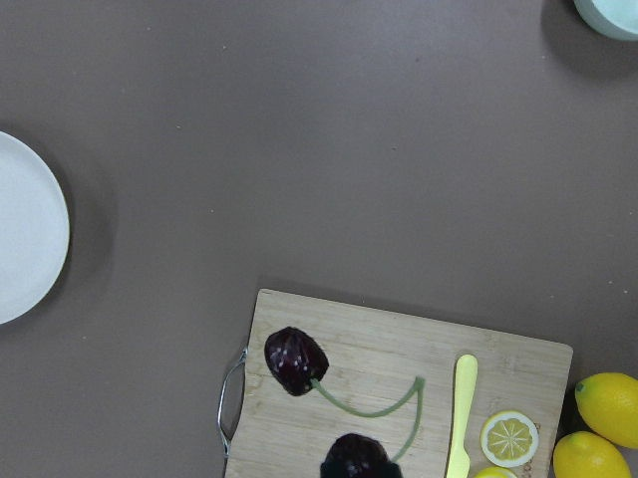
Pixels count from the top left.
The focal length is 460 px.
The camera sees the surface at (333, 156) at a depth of 48.0 centimetres.
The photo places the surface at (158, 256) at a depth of 47.8 centimetres.
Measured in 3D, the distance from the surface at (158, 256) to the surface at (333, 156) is 20.9 centimetres.
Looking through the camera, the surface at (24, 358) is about 47.6 centimetres away.
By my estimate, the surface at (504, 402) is 47.2 centimetres from the camera.
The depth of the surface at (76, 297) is 47.6 centimetres.
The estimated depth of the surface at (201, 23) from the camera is 47.4 centimetres.
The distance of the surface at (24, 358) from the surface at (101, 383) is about 8.3 centimetres.
